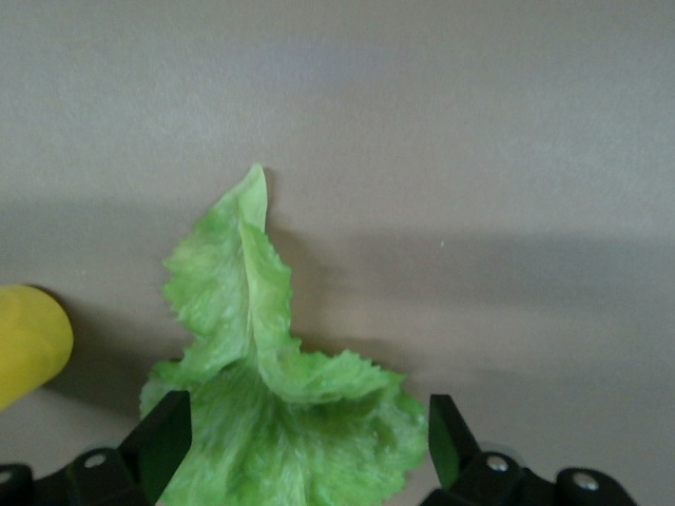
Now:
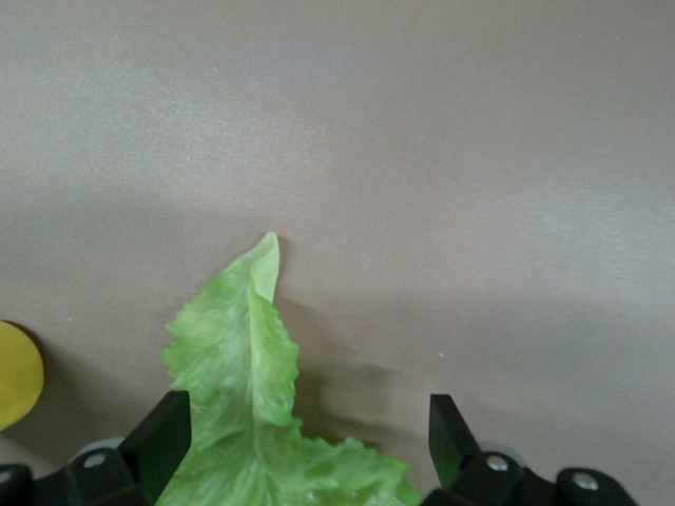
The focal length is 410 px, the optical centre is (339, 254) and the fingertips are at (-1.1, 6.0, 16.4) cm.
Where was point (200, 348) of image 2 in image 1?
[199, 282]
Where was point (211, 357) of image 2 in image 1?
[210, 290]
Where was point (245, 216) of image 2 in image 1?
[231, 150]
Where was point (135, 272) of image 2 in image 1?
[134, 217]
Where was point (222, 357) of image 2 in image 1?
[220, 290]
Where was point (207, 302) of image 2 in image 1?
[201, 238]
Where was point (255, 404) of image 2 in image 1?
[256, 329]
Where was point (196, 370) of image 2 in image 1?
[197, 303]
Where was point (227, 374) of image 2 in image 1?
[227, 305]
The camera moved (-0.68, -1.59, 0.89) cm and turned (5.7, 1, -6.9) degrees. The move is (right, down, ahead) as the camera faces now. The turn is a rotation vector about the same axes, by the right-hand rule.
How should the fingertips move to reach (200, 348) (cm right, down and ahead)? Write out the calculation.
Match in image 1: (199, 282)
Lens distortion: small
With the camera's turn undone = (199, 282) rotated by (-5.7, -1, 6.9) degrees = (185, 306)
Parallax in y = 306 - 348 = -42 px
Pixels from centre = 306 - 254 = 52 px
Depth = (focal length * move down - pixels from centre * move ahead) / parallax = (410 * (-1.59) - 52 * 0.89) / (-42) = (-651.9 - 46.28) / (-42) = -698.18 / (-42) = 16.6 cm
Right of the camera = (x - centre x) * depth / focal length = (200 - 339) * 16.6 / 410 = -5.6 cm
Down from the camera = (y - centre y) * depth / focal length = (348 - 254) * 16.6 / 410 = 3.8 cm
Offset = (right, down, depth) - fingertips = (-5.6, 3.8, 16.6) - (-1.1, 6.0, 16.4) = (-4.5, -2.2, 0.2) cm
Is that point where the fingertips would close? no
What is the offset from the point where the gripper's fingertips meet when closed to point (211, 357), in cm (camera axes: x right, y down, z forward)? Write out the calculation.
Match in image 1: (210, 290)
Lens distortion: small
With the camera's turn undone = (210, 290) rotated by (-5.7, -1, 6.9) degrees = (195, 315)
Parallax in y = 315 - 357 = -42 px
Pixels from centre = 315 - 254 = 61 px
Depth = (focal length * move down - pixels from centre * move ahead) / parallax = (410 * (-1.59) - 61 * 0.89) / (-42) = (-651.9 - 54.29) / (-42) = -706.19 / (-42) = 16.8 cm
Right of the camera = (x - centre x) * depth / focal length = (211 - 339) * 16.8 / 410 = -5.2 cm
Down from the camera = (y - centre y) * depth / focal length = (357 - 254) * 16.8 / 410 = 4.2 cm
Offset = (right, down, depth) - fingertips = (-5.2, 4.2, 16.8) - (-1.1, 6.0, 16.4) = (-4.1, -1.8, 0.4) cm
Is that point where the fingertips would close? maybe
